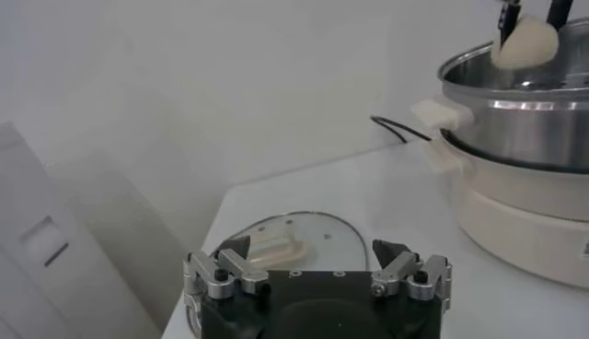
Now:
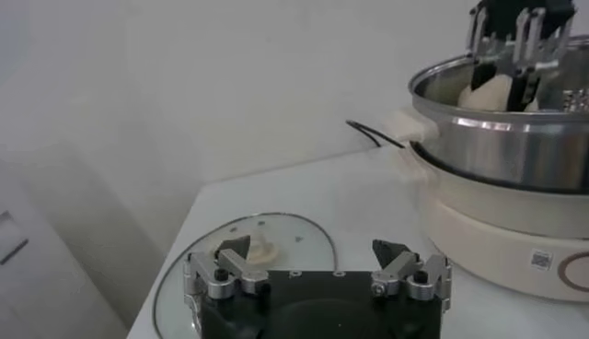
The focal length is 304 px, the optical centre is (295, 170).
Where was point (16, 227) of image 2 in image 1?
[57, 230]
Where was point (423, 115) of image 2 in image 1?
[456, 102]
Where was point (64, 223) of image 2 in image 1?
[99, 227]
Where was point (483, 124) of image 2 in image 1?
[522, 106]
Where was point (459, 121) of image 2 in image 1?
[496, 104]
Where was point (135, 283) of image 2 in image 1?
[166, 285]
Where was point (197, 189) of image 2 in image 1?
[223, 191]
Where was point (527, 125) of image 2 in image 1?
[573, 103]
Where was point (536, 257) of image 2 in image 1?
[587, 246]
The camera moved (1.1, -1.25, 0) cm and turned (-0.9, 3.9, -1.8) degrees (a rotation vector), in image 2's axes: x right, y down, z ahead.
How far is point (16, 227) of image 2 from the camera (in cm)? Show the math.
Match in image 1: (57, 230)
Lens distortion: small
Corrected for the turn = (57, 230) rotated by (0.9, -3.9, 1.8) degrees = (21, 220)
Disparity in y = 220 - 227 = -7 px, too small to triangulate
Estimated depth: about 59.4 cm
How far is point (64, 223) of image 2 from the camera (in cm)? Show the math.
Match in image 1: (99, 227)
Lens distortion: small
Corrected for the turn = (99, 227) rotated by (0.9, -3.9, 1.8) degrees = (67, 218)
Disparity in y = 218 - 223 = -5 px, too small to triangulate
Estimated depth: about 82.7 cm
